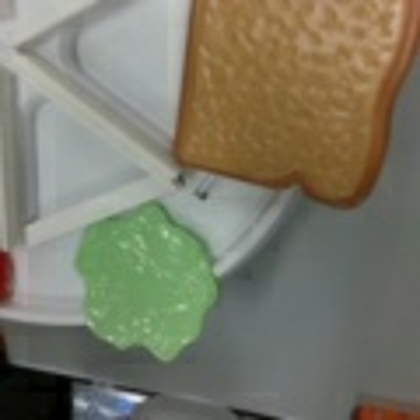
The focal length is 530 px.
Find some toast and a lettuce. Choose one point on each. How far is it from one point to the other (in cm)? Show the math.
Toast: at (292, 89), depth ≈ 19.5 cm
Lettuce: at (148, 281), depth ≈ 24.9 cm
Difference across the image ≈ 9.8 cm
Depth difference = 24.9 − 19.5 = 5.4 cm
Straight-line distance = √(difference across the image² + depth difference²) = √(9.8² + 5.4²) = 11.2 cm
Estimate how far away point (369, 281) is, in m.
0.33
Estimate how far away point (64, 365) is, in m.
0.40
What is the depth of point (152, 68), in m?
0.22
